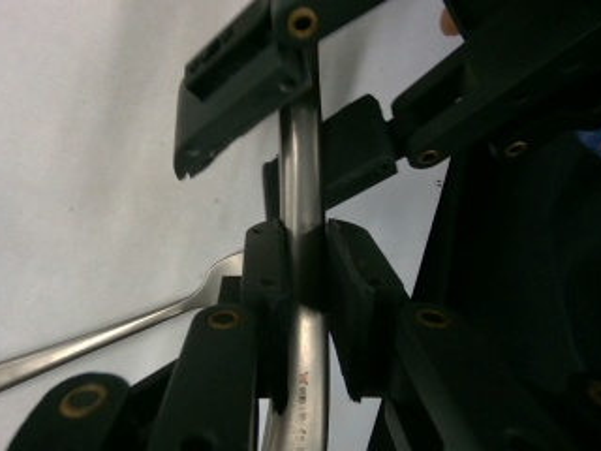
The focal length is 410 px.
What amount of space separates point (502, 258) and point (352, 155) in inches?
4.62

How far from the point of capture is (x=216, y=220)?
16.0 centimetres

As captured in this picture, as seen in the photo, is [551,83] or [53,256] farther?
[53,256]

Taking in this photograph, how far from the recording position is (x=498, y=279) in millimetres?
195

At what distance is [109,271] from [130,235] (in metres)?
0.02

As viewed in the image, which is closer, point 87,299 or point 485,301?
point 87,299

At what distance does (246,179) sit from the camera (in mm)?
161

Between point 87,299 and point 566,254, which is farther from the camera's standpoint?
point 566,254

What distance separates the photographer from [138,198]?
153 millimetres

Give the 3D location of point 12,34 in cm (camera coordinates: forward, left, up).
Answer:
(14.2, 10.7, 7.1)

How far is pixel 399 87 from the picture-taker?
172mm

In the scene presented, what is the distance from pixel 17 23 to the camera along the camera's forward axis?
0.14m

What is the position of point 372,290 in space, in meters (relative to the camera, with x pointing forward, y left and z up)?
(0.071, -0.012, -0.011)

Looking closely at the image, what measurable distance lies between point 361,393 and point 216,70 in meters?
0.07

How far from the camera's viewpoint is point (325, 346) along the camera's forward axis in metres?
0.10

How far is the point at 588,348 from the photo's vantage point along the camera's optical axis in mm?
199

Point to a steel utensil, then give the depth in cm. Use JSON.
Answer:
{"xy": [301, 158], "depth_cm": 8.7}

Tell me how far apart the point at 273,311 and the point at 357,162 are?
0.06m
